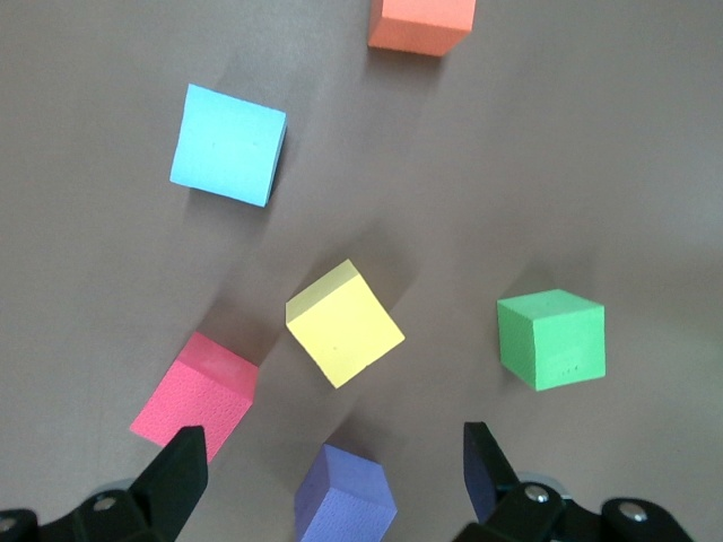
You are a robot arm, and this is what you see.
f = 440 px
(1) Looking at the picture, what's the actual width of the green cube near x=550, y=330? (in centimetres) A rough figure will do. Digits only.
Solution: 8
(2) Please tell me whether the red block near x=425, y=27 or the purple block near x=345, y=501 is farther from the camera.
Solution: purple block
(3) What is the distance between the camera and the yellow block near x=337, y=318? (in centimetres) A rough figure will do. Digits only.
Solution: 30
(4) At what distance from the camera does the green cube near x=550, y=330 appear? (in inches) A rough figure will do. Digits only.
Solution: 13
